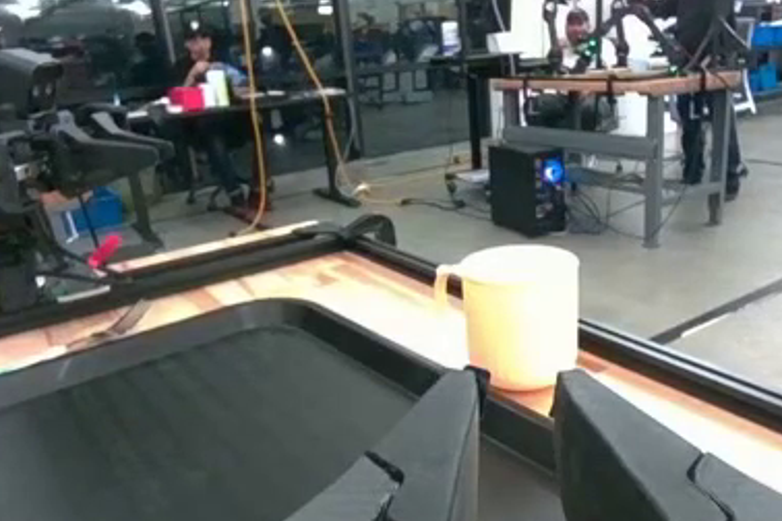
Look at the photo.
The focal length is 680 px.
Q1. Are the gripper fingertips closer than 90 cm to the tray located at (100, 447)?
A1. Yes.

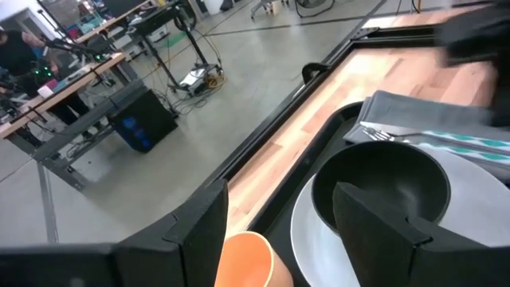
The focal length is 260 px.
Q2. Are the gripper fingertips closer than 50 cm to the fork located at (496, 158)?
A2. Yes.

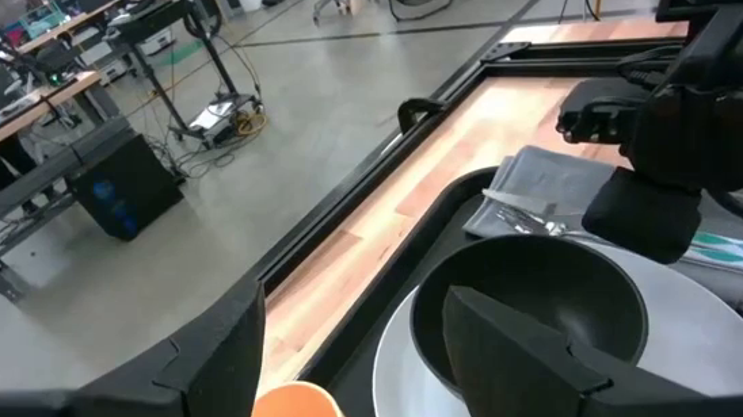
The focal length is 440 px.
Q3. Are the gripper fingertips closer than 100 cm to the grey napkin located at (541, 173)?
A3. Yes.

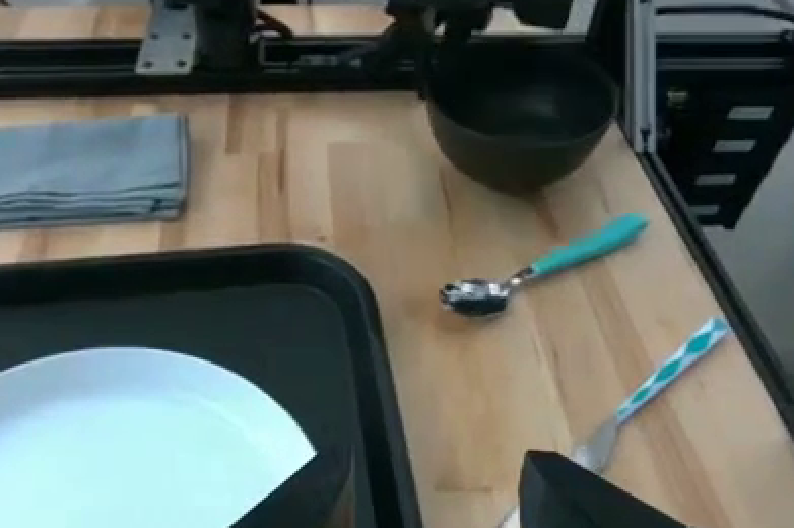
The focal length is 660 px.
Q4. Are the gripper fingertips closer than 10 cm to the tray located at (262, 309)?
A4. No.

